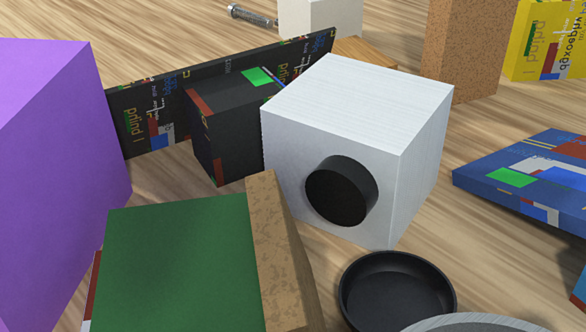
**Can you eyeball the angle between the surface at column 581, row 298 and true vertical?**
0°

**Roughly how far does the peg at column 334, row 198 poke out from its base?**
14 mm

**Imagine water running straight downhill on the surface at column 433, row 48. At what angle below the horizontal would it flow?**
90°

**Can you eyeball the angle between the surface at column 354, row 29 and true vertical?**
0°

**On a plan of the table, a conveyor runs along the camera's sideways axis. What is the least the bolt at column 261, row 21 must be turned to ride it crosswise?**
46°

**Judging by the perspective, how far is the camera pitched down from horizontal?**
39°

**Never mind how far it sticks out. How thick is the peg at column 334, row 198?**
37 mm

